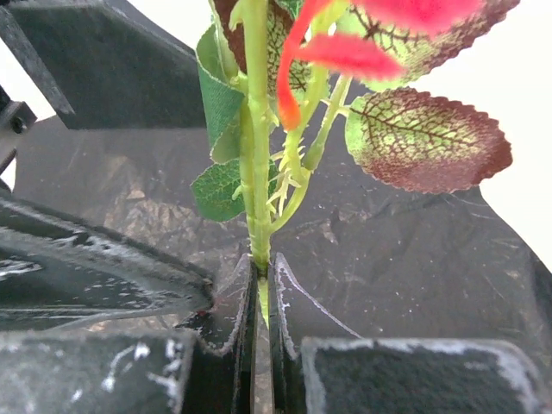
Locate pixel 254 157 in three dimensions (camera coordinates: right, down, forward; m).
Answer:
(-0.006, -0.013, 0.100)

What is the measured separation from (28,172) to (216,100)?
50.1 cm

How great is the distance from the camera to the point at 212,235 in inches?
16.79

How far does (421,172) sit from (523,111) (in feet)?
1.614

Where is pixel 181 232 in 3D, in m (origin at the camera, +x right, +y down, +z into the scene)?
(-0.109, 0.029, 0.430)

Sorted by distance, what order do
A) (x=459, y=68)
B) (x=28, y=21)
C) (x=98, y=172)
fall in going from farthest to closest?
(x=459, y=68), (x=98, y=172), (x=28, y=21)

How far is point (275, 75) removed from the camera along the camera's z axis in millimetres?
91

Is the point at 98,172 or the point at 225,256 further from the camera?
the point at 98,172

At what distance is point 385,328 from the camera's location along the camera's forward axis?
35.7 cm

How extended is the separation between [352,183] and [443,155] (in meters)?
0.346

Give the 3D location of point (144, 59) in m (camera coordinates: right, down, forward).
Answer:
(-0.041, -0.046, 0.115)

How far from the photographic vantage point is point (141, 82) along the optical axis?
121 millimetres

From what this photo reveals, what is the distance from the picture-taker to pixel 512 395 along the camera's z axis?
0.030m

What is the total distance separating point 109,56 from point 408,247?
360 mm

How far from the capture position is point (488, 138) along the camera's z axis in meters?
0.100

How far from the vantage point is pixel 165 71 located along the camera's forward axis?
0.384ft

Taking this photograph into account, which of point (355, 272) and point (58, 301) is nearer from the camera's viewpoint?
point (58, 301)

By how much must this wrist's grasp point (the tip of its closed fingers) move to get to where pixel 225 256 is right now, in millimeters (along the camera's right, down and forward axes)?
(-52, 33, 264)

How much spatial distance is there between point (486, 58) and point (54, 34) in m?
0.553

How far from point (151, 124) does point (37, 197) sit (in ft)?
1.371

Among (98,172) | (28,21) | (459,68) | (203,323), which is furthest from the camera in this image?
(459,68)

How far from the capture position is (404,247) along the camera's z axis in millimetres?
404

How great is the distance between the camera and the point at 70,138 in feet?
1.669

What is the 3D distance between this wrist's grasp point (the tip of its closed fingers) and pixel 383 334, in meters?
0.252

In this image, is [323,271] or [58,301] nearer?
[58,301]

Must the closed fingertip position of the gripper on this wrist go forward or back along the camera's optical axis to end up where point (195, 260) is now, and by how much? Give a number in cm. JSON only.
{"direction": "forward", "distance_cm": 26.3}

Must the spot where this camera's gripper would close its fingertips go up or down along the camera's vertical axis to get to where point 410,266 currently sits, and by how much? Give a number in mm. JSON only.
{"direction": "down", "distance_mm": 41}
